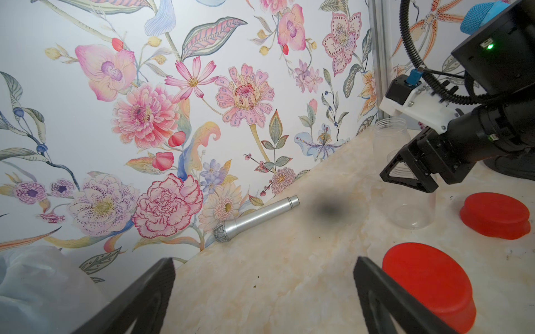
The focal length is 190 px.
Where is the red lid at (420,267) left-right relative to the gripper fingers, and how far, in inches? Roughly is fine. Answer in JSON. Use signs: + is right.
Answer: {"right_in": 6}
